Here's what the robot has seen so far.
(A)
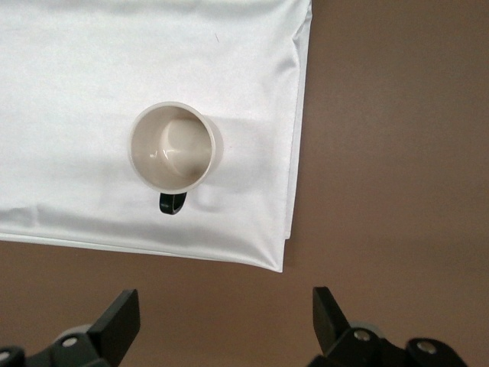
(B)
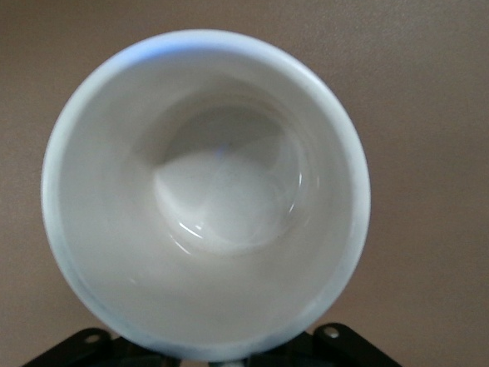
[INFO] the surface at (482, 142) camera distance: 16.6 cm
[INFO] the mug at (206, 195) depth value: 16.4 cm
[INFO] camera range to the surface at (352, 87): 16.8 cm
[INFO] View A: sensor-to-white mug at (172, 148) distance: 39.1 cm
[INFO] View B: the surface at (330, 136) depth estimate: 10.2 cm
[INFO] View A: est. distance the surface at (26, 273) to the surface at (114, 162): 22.3 cm
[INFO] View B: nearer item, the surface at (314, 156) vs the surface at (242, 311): The surface at (242, 311)
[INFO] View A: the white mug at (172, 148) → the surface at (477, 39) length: 39.4 cm
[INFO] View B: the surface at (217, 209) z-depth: 16.4 cm
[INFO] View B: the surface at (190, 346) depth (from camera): 9.8 cm
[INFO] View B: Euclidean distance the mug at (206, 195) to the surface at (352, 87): 9.4 cm
